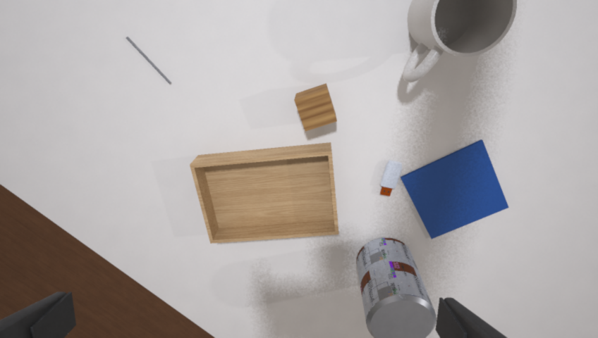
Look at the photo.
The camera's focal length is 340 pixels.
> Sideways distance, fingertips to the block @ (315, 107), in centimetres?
Approximately 3.2 centimetres to the right.
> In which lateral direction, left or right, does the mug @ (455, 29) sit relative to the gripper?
Easy: right.
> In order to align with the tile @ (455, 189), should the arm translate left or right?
For the tile @ (455, 189), it's right.
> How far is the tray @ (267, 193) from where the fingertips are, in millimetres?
The tray @ (267, 193) is 331 millimetres away.
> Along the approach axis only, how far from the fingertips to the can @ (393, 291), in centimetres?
23.1 centimetres in the pointing direction.
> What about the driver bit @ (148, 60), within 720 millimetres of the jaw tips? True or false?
True.
